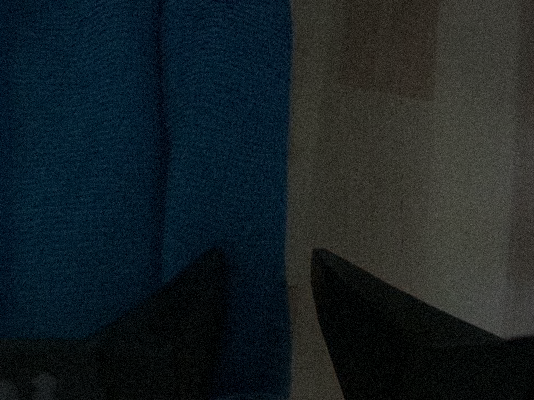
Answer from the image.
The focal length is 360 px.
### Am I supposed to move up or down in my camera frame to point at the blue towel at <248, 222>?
Up

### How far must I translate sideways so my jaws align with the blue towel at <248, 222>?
0.5 centimeters left

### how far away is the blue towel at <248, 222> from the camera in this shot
About 10.2 centimeters

